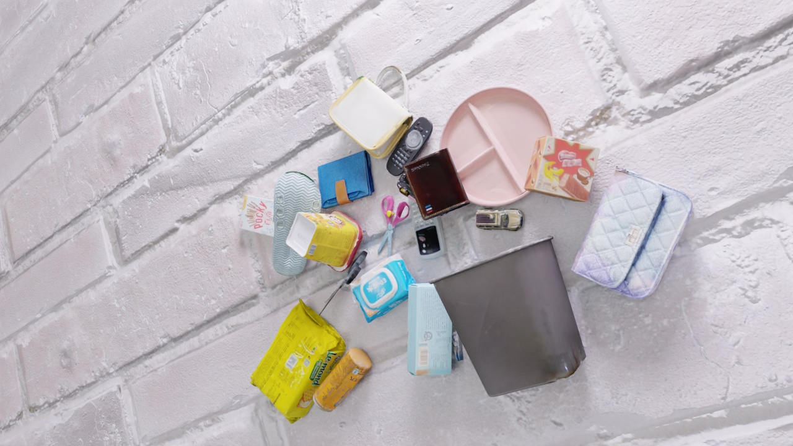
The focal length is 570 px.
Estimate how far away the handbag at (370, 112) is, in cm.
120.6
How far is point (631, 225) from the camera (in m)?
0.892
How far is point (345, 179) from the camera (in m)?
1.229
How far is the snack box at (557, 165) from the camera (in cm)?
97.5
